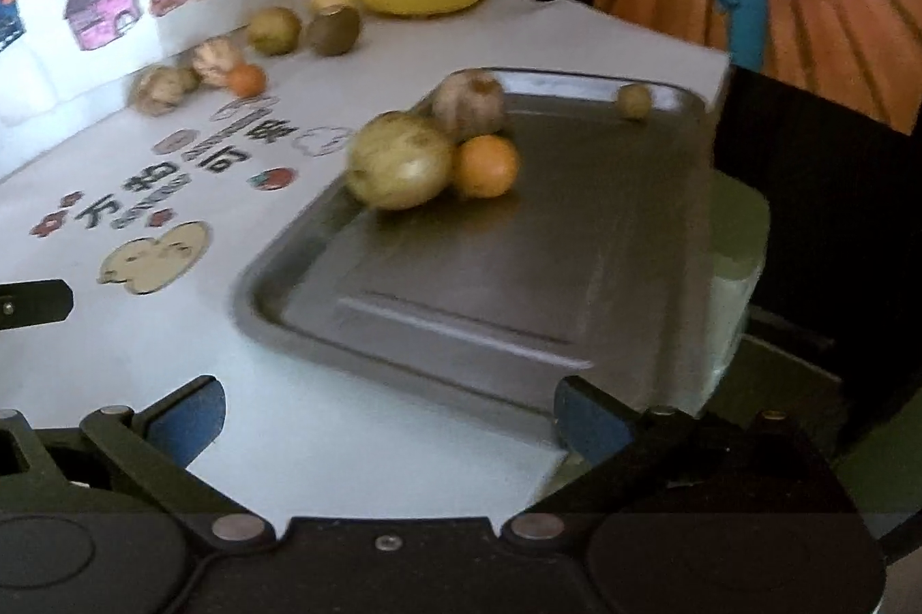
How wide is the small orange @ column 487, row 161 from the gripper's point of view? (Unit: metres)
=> About 0.035m.
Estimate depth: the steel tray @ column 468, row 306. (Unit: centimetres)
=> About 22.3cm.
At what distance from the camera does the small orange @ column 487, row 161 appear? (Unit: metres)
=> About 0.262m.
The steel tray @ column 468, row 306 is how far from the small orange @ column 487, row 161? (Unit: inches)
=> About 3.3in.
